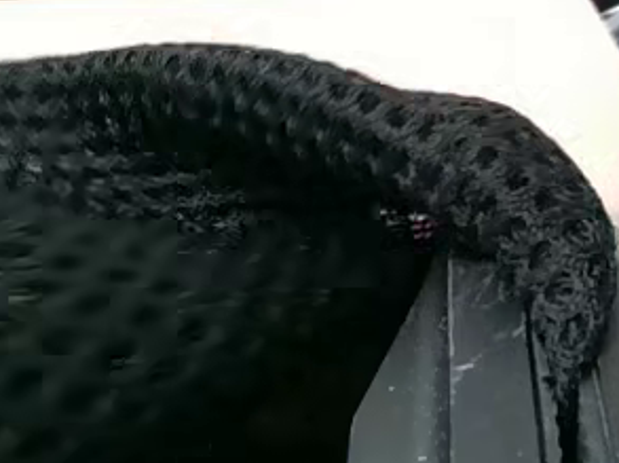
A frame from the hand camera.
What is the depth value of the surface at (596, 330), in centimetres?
I'd estimate 6.2 centimetres.

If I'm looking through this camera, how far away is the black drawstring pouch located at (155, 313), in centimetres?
The depth is 8.7 centimetres.

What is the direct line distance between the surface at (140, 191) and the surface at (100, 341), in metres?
Approximately 0.022 metres.

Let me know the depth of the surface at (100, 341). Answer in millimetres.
It's roughly 83 millimetres from the lens.

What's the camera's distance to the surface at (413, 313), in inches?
2.8 inches.

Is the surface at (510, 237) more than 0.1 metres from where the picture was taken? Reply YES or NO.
NO

